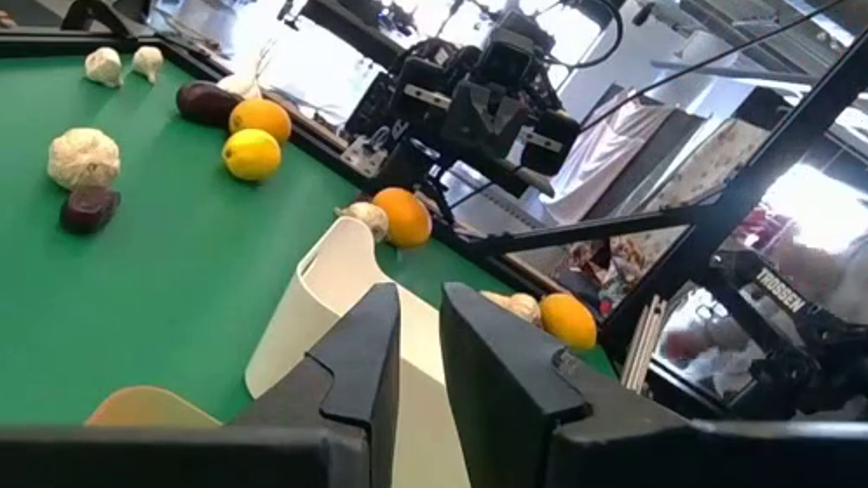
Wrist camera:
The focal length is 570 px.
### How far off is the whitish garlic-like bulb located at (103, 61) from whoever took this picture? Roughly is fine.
Roughly 550 millimeters.

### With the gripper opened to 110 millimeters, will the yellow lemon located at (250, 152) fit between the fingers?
Yep.

